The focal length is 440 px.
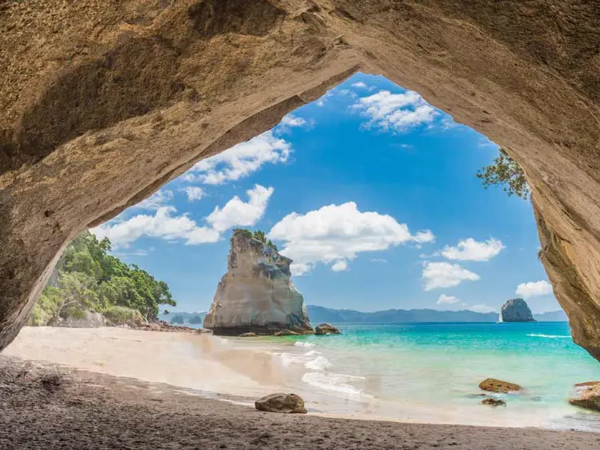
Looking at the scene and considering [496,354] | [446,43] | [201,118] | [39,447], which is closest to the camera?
[39,447]

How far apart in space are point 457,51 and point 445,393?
11133 mm

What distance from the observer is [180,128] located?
6.07 metres

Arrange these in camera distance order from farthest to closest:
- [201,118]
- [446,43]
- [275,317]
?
1. [275,317]
2. [201,118]
3. [446,43]

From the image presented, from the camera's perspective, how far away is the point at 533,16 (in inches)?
121

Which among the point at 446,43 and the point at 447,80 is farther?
the point at 447,80

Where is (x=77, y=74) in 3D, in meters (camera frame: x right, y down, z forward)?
(-2.41, -1.62, 4.71)

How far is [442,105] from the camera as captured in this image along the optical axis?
627cm

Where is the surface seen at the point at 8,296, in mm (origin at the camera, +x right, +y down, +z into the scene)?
(-4566, 1123, 6771)

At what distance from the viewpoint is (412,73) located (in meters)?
5.43

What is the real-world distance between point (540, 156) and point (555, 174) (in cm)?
38

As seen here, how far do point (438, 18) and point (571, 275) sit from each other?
23.5ft

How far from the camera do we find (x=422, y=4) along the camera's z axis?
11.8ft

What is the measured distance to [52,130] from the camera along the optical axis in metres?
5.01

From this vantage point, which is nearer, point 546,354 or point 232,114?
point 232,114

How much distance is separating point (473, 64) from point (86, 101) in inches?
162

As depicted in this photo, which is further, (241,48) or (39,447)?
(241,48)

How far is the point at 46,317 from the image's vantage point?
94.7 ft

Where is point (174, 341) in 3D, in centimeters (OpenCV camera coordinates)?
(-742, 685, 2579)

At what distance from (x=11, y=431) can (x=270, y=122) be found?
606 cm

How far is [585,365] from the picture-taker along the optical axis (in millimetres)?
23986

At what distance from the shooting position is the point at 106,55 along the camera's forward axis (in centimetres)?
470

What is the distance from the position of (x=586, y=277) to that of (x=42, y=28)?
9034 mm
